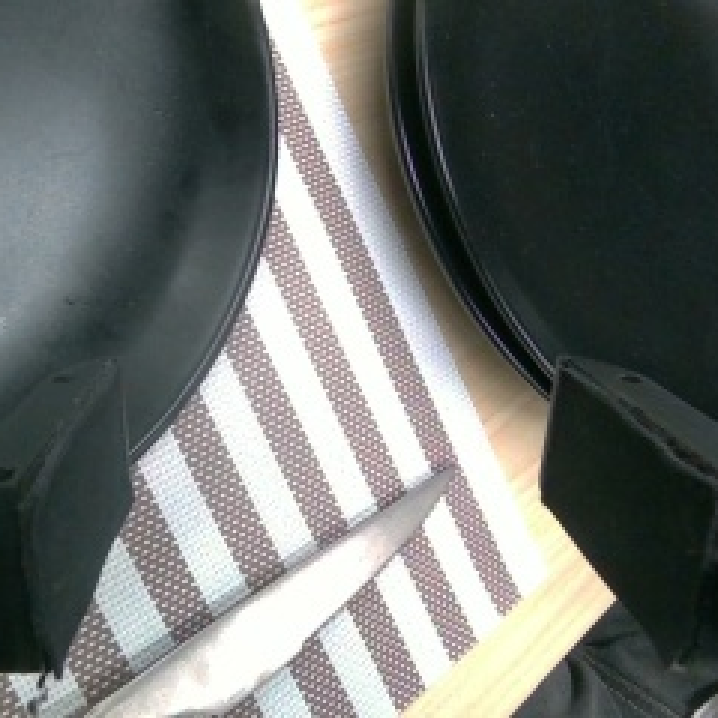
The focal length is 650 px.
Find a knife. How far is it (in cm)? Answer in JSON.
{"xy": [213, 671], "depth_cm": 15.8}
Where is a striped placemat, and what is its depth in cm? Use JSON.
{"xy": [327, 417], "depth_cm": 18.5}
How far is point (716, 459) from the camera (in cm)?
7.1
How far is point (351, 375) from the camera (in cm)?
19.0
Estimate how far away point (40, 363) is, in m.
0.139
